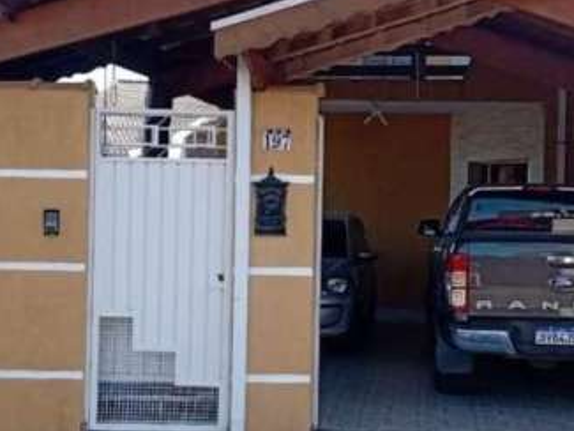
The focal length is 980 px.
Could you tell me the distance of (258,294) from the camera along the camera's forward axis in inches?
289

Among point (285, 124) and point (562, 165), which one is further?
point (562, 165)

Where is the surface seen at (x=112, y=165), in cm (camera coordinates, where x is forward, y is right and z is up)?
(754, -132, 39)

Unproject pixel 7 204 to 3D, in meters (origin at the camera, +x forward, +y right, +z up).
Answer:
(7.62, -2.10, 0.10)

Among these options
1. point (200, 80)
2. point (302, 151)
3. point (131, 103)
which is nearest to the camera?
point (302, 151)

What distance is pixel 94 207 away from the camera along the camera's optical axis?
7.56 m

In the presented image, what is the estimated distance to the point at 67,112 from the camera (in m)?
7.54

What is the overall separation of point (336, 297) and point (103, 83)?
11.7 feet

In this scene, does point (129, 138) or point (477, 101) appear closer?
point (129, 138)

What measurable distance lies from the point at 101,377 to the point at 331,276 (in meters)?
3.40

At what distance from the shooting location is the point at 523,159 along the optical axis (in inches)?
513

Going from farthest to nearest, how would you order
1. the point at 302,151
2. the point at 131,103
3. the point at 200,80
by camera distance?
the point at 131,103
the point at 200,80
the point at 302,151

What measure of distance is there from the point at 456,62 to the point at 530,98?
2.12 m

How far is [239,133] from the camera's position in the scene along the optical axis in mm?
7251

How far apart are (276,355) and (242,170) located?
1.39 m

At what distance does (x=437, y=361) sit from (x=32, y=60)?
4.55 meters

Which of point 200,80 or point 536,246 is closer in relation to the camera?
point 536,246

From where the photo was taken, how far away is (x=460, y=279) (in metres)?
7.87

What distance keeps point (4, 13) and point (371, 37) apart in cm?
280

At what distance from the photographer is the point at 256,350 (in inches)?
289

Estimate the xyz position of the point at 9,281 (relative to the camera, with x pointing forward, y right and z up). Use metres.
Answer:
(7.64, -2.08, -0.49)

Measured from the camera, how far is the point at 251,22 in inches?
254

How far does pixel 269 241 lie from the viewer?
24.0ft
